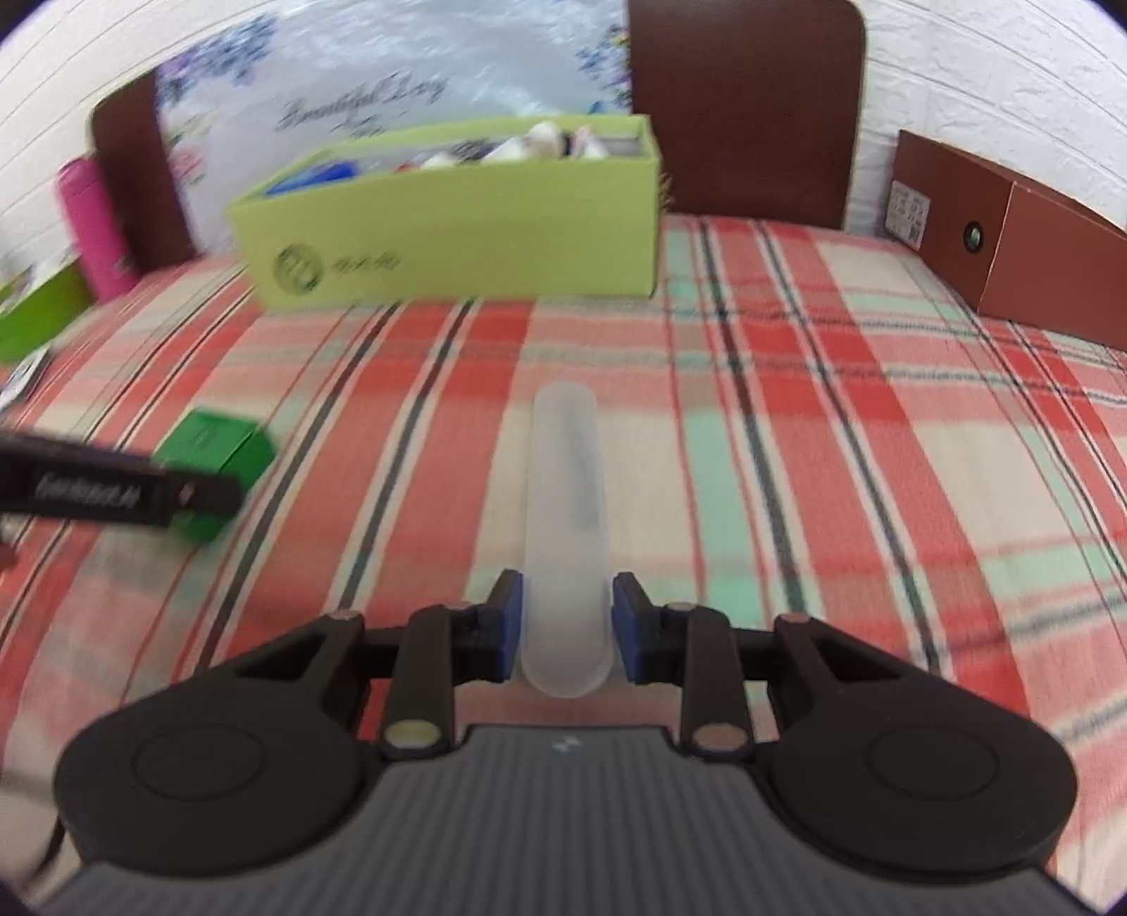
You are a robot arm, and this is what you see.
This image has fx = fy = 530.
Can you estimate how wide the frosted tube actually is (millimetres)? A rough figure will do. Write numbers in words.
twenty-five millimetres
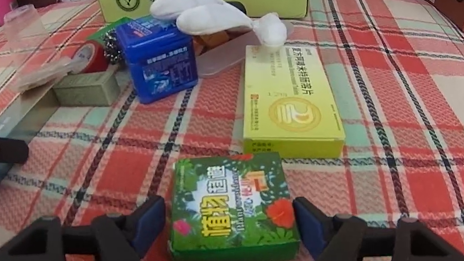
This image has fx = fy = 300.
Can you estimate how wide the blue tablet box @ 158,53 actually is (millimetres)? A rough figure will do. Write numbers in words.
fifty-four millimetres
